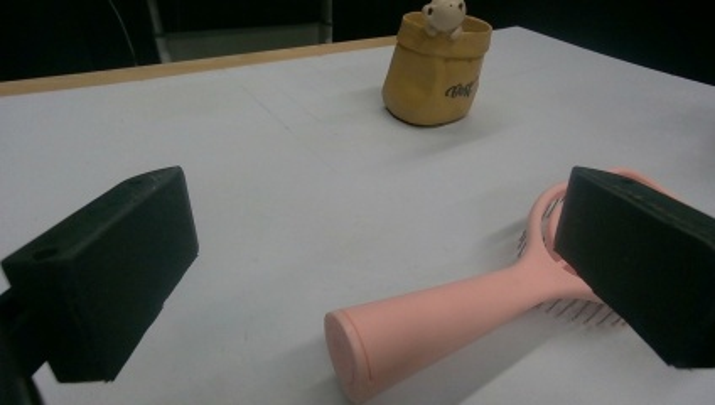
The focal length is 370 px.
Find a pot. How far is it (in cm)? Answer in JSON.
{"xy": [434, 71], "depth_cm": 28.8}
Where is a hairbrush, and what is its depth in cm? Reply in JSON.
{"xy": [439, 318], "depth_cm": 13.1}
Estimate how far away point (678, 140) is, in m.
0.341
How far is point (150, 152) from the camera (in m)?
0.254
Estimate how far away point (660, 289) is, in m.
0.061
